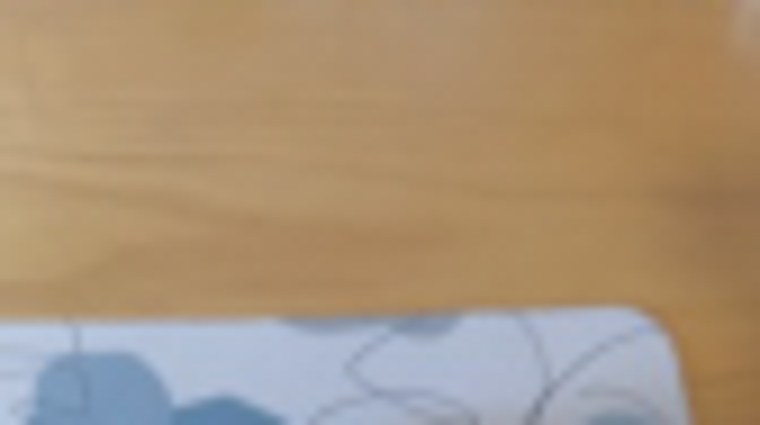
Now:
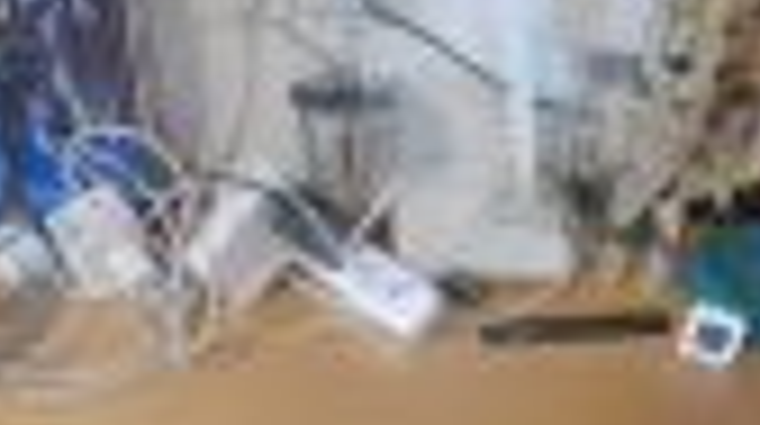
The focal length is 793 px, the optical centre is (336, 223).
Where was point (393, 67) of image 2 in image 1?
out of view
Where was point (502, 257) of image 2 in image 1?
out of view
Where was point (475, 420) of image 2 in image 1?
[444, 49]
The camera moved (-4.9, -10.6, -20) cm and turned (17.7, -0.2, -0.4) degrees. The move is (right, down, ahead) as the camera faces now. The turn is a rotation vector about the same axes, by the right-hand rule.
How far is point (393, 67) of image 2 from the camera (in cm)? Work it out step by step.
Match in image 1: out of view, so can't triangulate
Depth by eye ≈ 66.0 cm
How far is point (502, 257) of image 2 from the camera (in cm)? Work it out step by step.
Match in image 1: out of view, so can't triangulate
Depth by eye ≈ 62.5 cm
